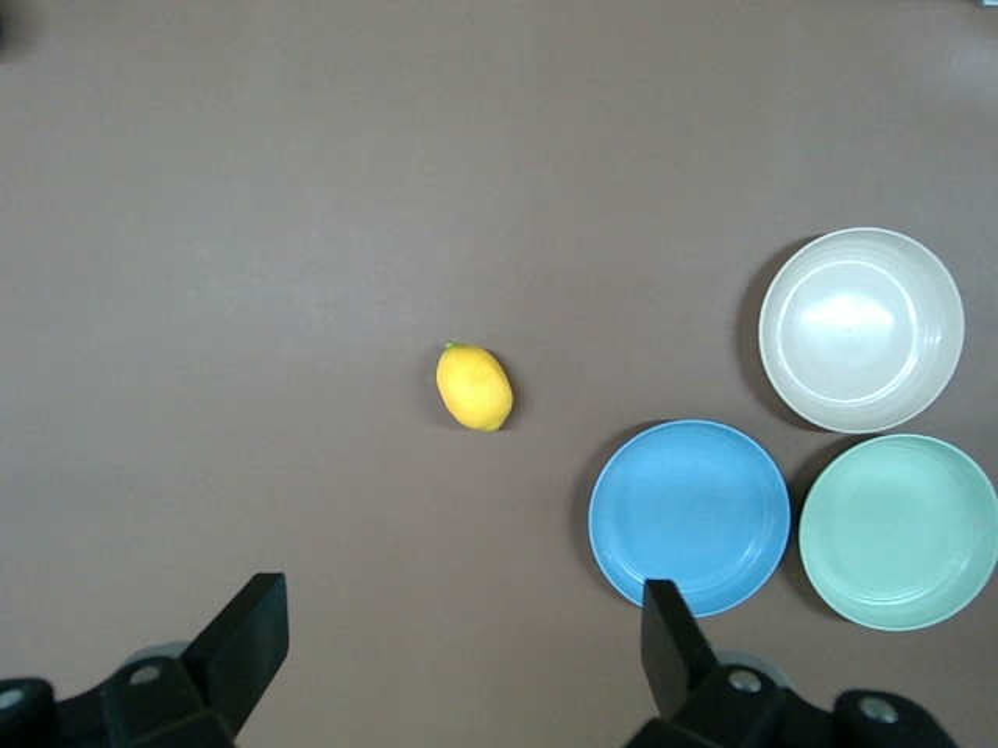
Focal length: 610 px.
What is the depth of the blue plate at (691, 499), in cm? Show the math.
Actual size ≈ 19.7 cm
Edge pixels: (590, 518), (789, 518)
Apparent size = 789 - 590 = 199 px
Distance from the camera = focal length × actual size / apparent size = 610 × 19.7 / 199 = 60.4 cm
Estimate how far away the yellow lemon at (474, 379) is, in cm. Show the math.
Actual size ≈ 7.7 cm
Edge pixels: (474, 346), (474, 429)
Apparent size = 429 - 346 = 83 px
Distance from the camera = focal length × actual size / apparent size = 610 × 7.7 / 83 = 56.6 cm
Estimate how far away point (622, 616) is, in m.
0.625
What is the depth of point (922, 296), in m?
0.589
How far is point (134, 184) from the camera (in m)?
0.599
